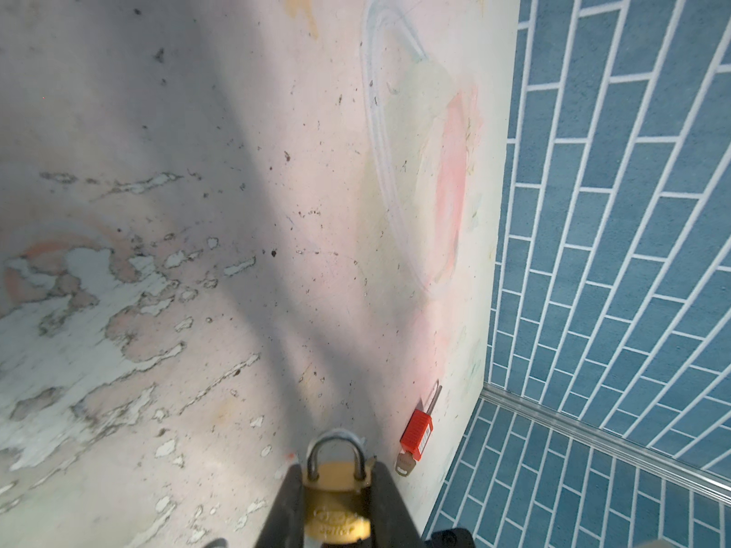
### the camera and the table at (145,190) more than 40 millimeters apart?
Yes

### In this picture, how far from the camera is the brass padlock at (337,507), in millimetres? Number only.
70

### The spot at (369,474) — depth, in millimetres? Number only.
83

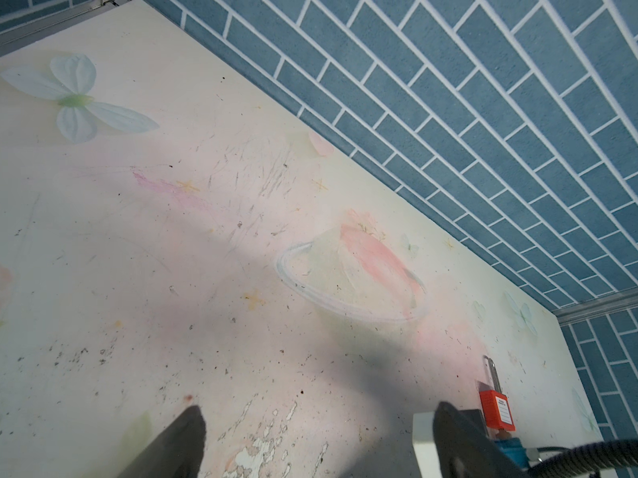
### the camera and the spot at (345,238) more than 300 millimeters apart?
Yes

### In this picture, how far from the camera is the red padlock at (497,413), in millimetres? Number only.
370

### The spot at (528,140) — depth, in millimetres? Number only.
479

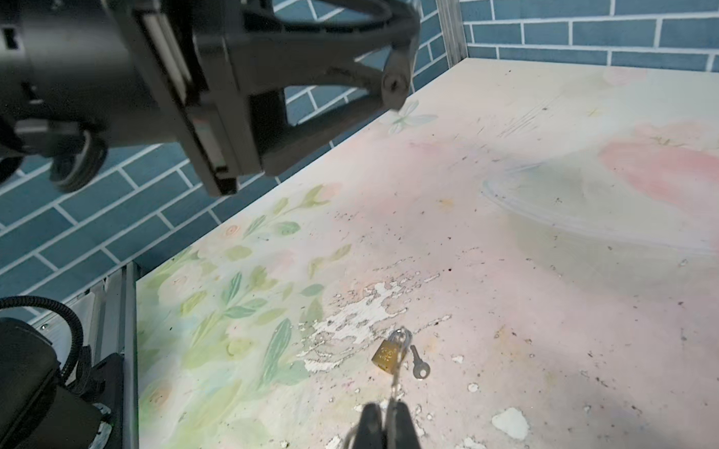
### the camera and the brass padlock at (390,354) more than 140 millimeters apart?
Yes

### In this picture, how far from the camera is the spot at (206,72), in millimetres? Number only.
115

### The spot at (434,172) — depth, in millimetres? Number only.
453

